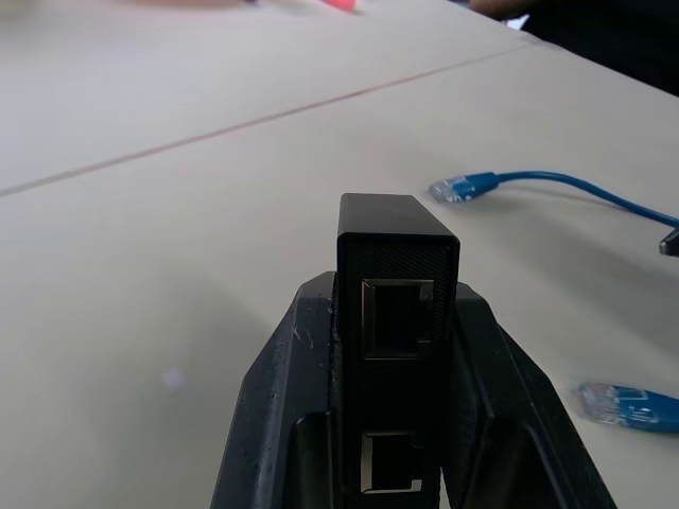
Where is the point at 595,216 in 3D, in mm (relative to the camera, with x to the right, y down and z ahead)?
(160, -25, 259)

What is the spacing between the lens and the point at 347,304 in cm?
7.1

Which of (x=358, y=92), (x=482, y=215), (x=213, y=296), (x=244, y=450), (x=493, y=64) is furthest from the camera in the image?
(x=493, y=64)

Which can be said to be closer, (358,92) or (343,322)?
(343,322)

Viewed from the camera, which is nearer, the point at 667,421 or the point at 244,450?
the point at 244,450

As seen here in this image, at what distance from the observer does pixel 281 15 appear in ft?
1.31

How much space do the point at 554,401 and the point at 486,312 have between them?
19 millimetres

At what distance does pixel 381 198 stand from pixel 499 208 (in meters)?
0.17

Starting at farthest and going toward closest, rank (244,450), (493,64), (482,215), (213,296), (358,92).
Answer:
1. (493,64)
2. (358,92)
3. (482,215)
4. (213,296)
5. (244,450)

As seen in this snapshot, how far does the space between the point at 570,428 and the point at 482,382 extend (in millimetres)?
14

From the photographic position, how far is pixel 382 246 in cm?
6.9

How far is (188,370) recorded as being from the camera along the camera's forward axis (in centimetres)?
12.7

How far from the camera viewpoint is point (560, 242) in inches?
9.13

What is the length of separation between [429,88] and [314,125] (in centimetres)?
14.3

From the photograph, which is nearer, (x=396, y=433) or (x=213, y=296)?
(x=396, y=433)

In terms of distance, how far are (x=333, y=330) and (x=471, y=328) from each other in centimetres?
2.3

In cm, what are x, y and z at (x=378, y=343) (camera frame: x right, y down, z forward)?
(0.7, 1.5, 7.1)

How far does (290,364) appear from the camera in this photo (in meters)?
0.06

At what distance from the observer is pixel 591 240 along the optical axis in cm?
23.9

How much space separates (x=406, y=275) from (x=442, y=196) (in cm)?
17.5

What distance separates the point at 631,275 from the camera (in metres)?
0.22

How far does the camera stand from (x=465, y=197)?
0.781 ft

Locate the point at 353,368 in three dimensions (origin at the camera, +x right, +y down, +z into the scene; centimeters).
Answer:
(0.3, 1.9, 7.2)
